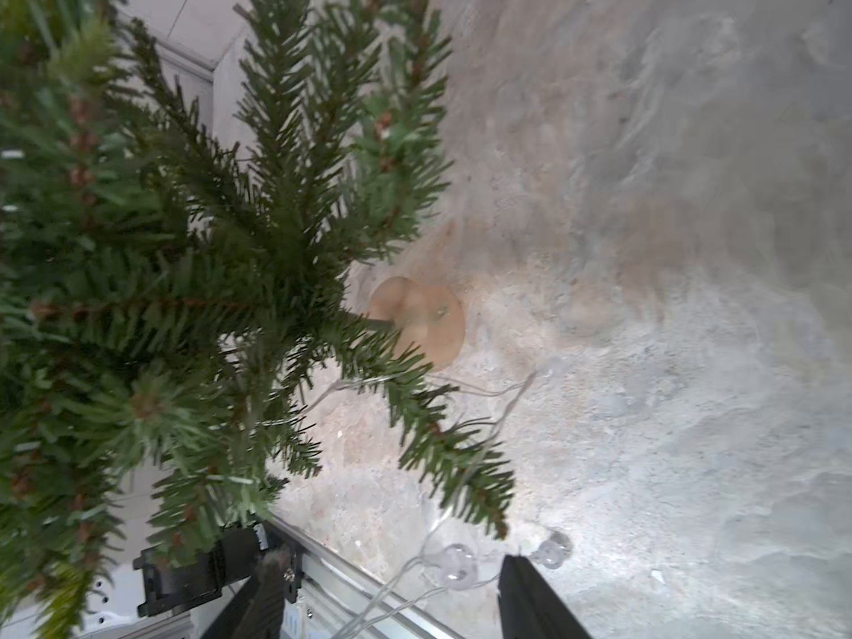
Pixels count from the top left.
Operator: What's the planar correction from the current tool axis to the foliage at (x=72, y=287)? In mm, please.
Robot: To center the foliage at (x=72, y=287) on the tool axis, the gripper moves 86 millimetres left and 57 millimetres up.
